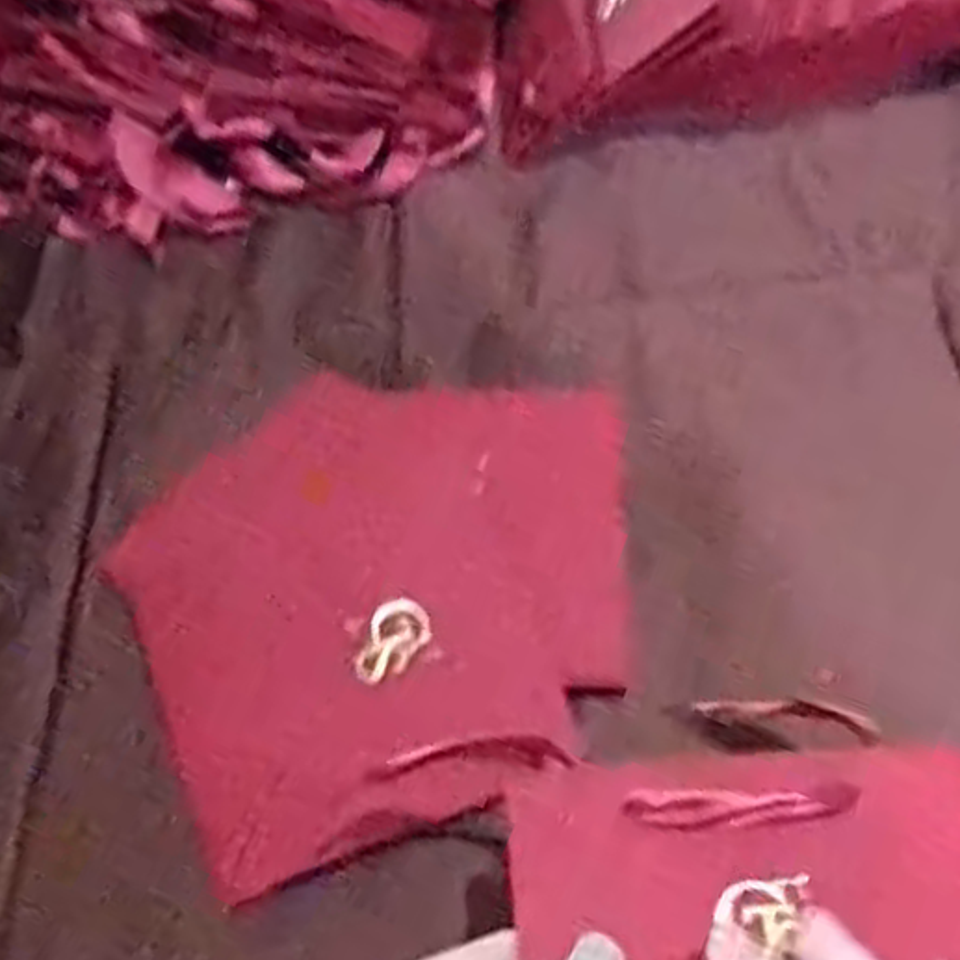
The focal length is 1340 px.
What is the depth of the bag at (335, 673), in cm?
52.8
